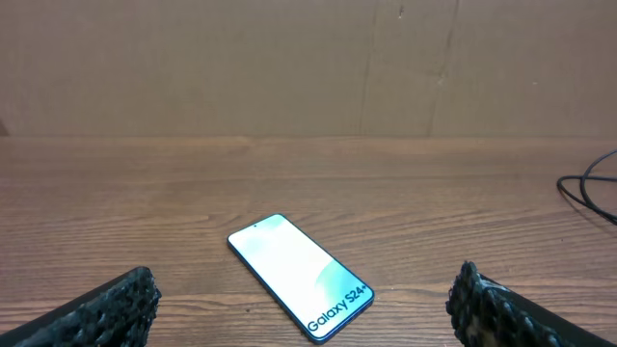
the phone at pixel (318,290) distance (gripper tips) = 0.213 m
